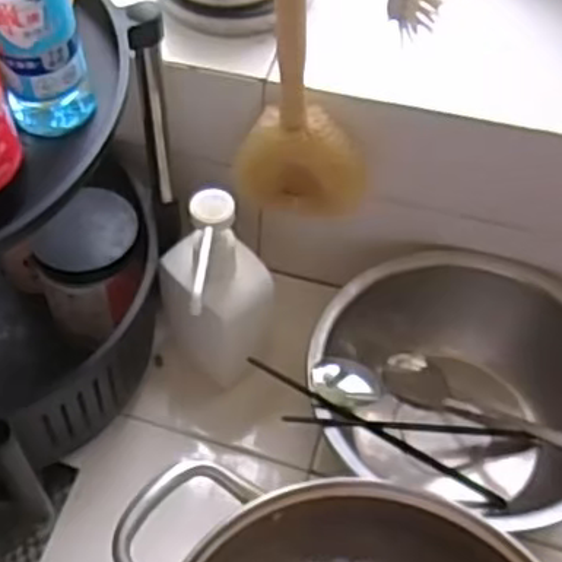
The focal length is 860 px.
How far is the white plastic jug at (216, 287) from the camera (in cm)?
65.7
